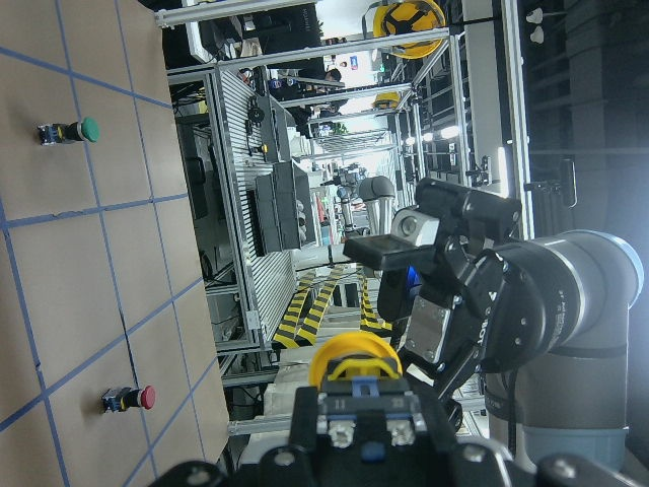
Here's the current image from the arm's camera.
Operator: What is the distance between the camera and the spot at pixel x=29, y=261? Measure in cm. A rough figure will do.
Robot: 66cm
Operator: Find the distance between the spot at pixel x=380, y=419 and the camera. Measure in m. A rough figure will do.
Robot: 0.13m
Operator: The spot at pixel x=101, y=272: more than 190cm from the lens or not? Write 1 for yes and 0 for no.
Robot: 0
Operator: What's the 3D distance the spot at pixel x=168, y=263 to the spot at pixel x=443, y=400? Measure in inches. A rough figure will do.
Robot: 39in
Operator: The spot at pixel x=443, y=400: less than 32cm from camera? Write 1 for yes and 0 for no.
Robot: 1
